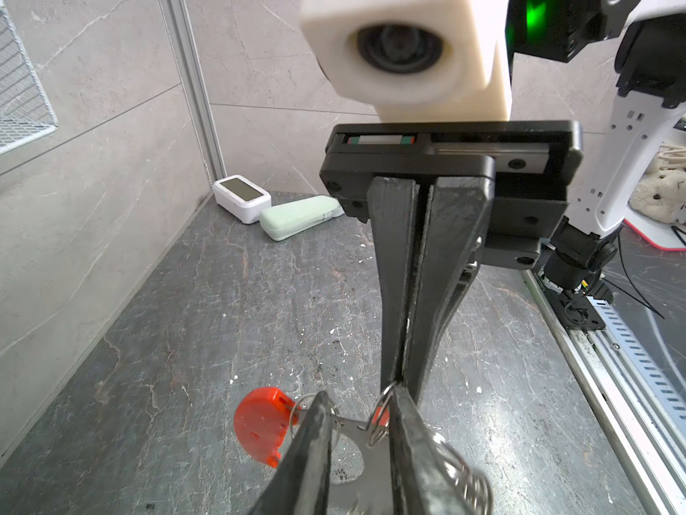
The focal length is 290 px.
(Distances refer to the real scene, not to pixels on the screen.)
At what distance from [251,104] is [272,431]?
702mm

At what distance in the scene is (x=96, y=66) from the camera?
435mm

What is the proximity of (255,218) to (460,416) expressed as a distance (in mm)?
519

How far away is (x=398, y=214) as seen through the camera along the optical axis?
4.20 inches

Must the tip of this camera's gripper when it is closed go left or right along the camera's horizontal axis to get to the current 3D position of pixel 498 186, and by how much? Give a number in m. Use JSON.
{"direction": "right", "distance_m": 0.060}

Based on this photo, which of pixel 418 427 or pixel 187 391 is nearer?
pixel 418 427

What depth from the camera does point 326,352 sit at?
0.44 m

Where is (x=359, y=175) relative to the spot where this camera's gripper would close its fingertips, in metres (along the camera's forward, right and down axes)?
(0.022, 0.002, -0.078)

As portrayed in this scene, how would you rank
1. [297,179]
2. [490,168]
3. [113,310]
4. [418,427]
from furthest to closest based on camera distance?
[297,179] → [113,310] → [490,168] → [418,427]

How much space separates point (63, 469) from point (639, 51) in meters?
0.75

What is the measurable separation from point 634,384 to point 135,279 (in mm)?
816

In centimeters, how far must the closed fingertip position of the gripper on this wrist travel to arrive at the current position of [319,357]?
35.0

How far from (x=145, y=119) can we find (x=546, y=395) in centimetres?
77.9

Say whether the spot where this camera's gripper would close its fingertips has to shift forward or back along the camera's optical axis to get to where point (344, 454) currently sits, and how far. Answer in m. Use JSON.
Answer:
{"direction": "forward", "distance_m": 0.251}

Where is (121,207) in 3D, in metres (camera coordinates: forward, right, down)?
(0.500, -0.366, -0.080)

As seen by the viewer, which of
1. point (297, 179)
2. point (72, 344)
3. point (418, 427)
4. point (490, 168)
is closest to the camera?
point (418, 427)

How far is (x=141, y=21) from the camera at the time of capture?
508 mm

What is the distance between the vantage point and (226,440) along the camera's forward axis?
359 millimetres

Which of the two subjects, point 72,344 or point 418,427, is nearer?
point 418,427

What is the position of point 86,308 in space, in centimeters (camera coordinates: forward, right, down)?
(45.0, -37.3, 6.9)

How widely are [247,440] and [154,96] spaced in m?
0.63

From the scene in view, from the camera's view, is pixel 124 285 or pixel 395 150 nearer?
pixel 395 150

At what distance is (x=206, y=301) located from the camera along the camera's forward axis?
1.648 feet

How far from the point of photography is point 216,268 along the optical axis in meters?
0.56

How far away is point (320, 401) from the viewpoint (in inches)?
3.46

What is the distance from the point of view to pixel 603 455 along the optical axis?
34.4cm

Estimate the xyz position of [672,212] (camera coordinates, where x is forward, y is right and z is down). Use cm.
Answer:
(65.2, 81.1, -10.3)
